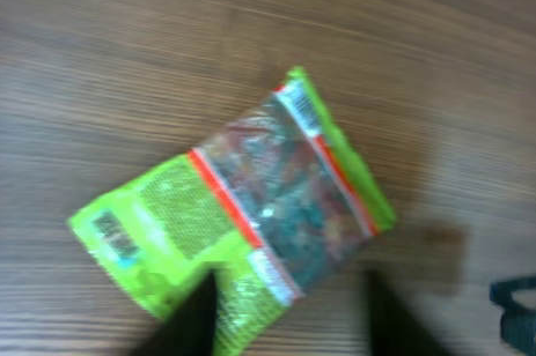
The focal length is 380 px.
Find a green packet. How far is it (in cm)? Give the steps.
Location: (262, 206)
Edges: (133, 298), (354, 152)
Size in the image = √((354 - 133)² + (298 - 152)²) = 265 px
True size ≈ 18.0 cm
Distance = focal length × true size / size in the image = 380 × 18.0 / 265 = 25.8 cm
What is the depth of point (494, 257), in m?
0.337
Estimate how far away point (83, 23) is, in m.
0.238
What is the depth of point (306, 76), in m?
0.271
